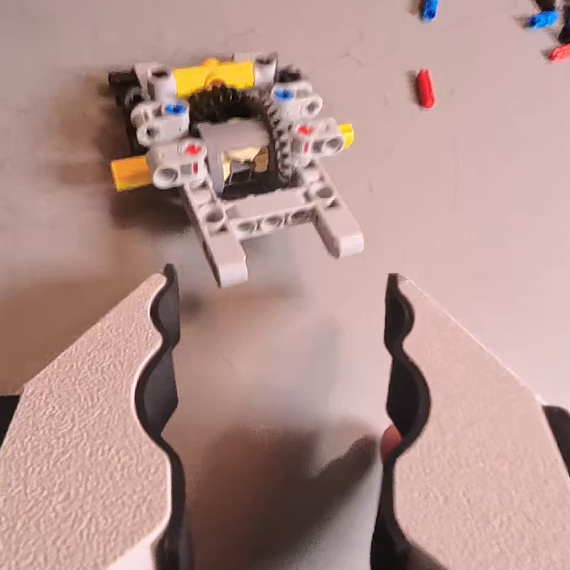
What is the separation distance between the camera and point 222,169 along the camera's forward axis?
0.158 metres

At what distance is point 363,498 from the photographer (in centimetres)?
15.0

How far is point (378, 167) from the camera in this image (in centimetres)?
20.0

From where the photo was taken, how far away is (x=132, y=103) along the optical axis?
17.7 cm

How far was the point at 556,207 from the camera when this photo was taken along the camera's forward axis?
21.2 cm
